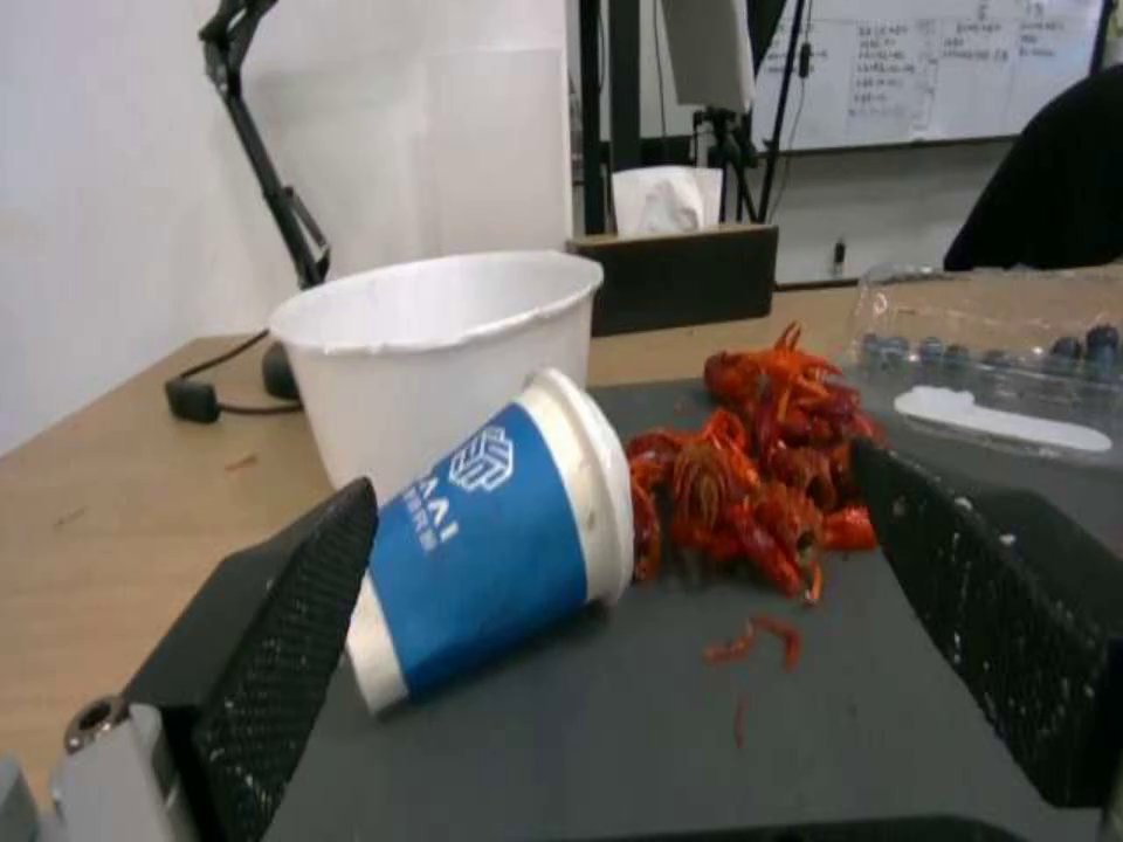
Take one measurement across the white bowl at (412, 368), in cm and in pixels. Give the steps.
True span ≈ 18.4 cm
Edge pixels: (306, 411), (591, 298)
Span in the image = √((591 - 306)² + (411 - 298)²) = 307 px
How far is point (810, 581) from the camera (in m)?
0.282
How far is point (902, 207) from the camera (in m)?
2.589
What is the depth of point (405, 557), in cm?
22.6
